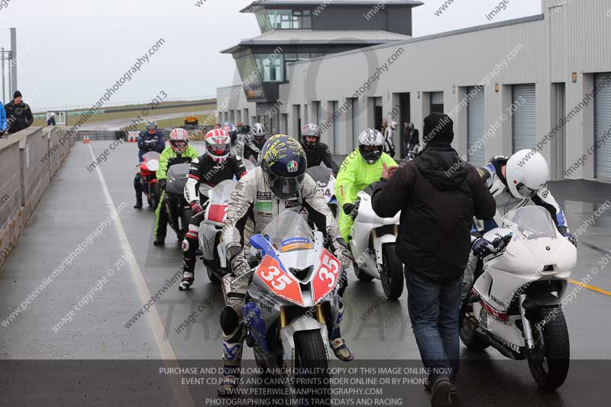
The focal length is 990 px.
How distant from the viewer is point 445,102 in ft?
129

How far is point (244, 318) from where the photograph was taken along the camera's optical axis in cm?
673

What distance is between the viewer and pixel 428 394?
709 centimetres

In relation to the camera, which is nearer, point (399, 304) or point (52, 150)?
point (399, 304)

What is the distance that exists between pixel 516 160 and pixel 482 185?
0.97 metres

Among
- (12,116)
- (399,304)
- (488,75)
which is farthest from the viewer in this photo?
(488,75)

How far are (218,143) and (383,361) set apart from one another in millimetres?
4961

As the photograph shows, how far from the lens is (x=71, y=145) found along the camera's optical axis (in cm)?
6462

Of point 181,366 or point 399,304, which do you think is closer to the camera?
point 181,366

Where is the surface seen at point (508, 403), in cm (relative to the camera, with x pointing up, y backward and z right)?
(-138, -681, 139)

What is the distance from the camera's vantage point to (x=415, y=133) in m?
38.3

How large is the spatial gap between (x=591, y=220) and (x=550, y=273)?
38.6 feet

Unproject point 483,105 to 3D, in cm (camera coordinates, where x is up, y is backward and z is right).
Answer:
(357, -3612, 651)

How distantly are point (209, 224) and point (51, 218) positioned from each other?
1018cm

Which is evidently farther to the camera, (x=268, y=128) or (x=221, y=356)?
(x=268, y=128)

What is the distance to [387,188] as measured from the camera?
6.68m

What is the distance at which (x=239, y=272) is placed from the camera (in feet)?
22.0

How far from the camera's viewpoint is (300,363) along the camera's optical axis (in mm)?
6164

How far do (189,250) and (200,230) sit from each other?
49cm

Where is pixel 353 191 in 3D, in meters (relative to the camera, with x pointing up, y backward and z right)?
(0.14, -11.56, 0.57)

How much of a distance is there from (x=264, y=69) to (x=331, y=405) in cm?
7422

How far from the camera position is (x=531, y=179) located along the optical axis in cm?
748

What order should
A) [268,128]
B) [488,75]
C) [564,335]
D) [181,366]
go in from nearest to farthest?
1. [564,335]
2. [181,366]
3. [488,75]
4. [268,128]
